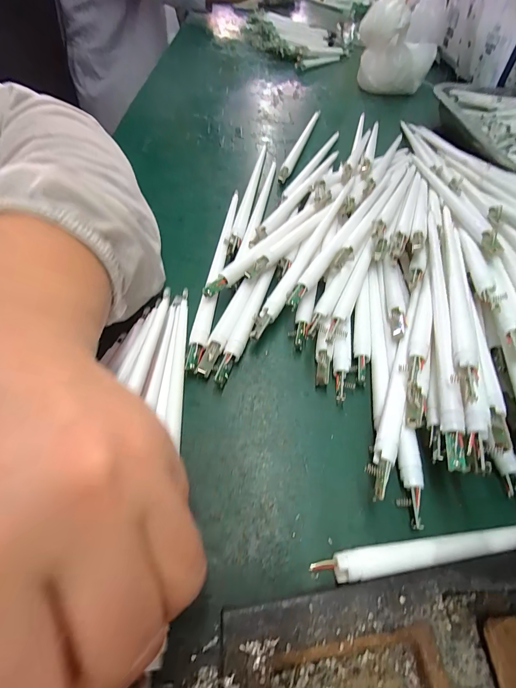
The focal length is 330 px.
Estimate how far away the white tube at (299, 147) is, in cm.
39.8
